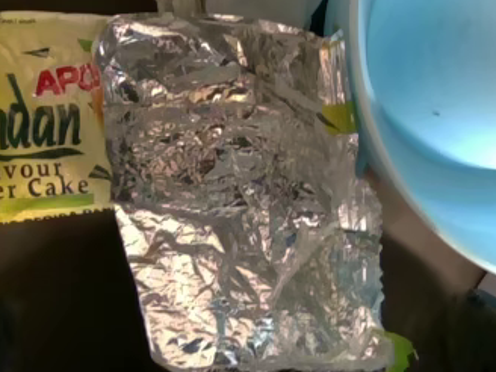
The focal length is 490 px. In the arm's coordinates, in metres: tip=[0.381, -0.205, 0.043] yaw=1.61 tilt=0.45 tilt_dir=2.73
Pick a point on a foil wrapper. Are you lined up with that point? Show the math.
Foil wrapper: at (247, 206)
Spot straight below the gripper: (217, 306)
Offset right in the picture ≈ 0.007 m
Offset up in the picture ≈ 0.020 m
Picture right, in the arm's axes = (cos(yaw), sin(yaw)) = (cos(1.61), sin(1.61)) = (-0.039, 0.999)
Picture up, in the arm's axes = (-sin(yaw), cos(yaw)) = (-0.999, -0.039)
Move = offset right × picture right + offset up × picture up = 0.007 × (-0.039, 0.999) + 0.020 × (-0.999, -0.039) = (-0.020, 0.006) m
Goal = tip + move = (0.381, -0.205) + (-0.020, 0.006) = (0.361, -0.199) m
Distance to move = √((-0.020)² + 0.006²) = 0.021 m
Lined up (within 0.02 m)? 0.021 ≥ 0.02, so no
